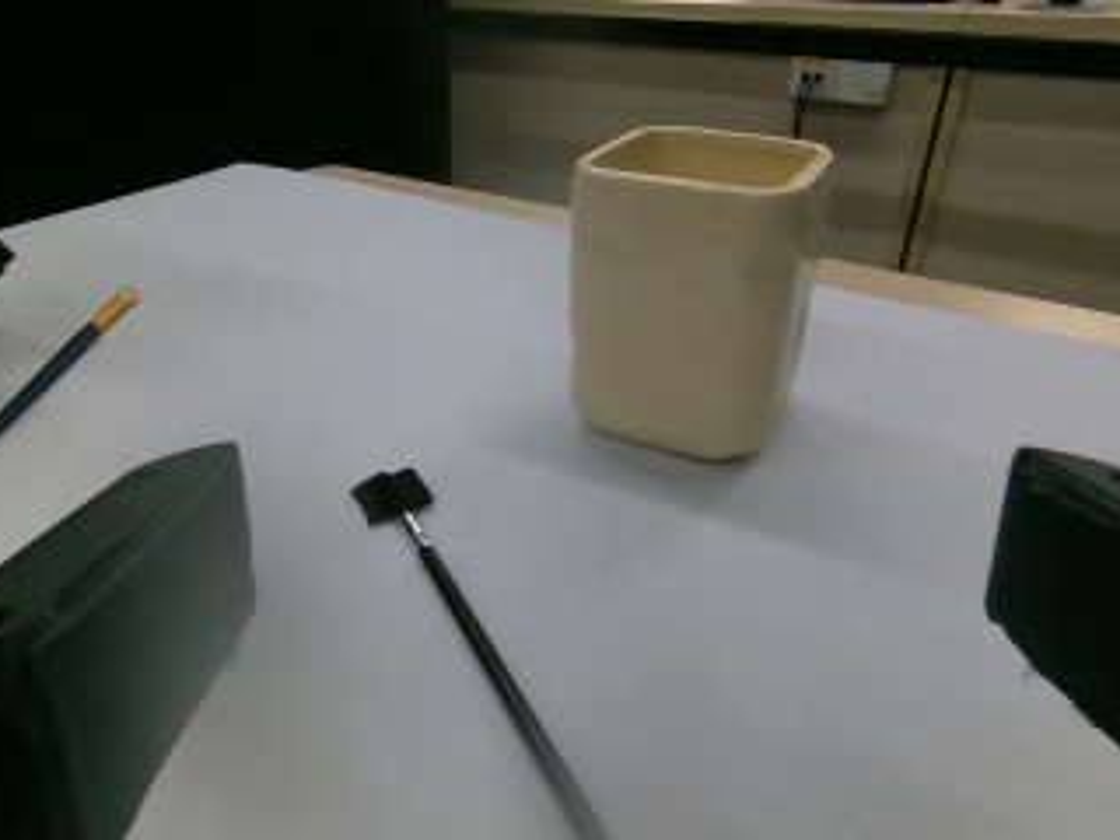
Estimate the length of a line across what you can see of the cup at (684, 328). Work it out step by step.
Actual span ≈ 13.2 cm
Endpoints: (671, 449), (706, 132)
Span in the image = √((706 − 671)² + (449 − 132)²) = 319 px
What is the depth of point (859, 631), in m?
0.23
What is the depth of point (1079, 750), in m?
0.19
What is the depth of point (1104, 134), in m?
1.22
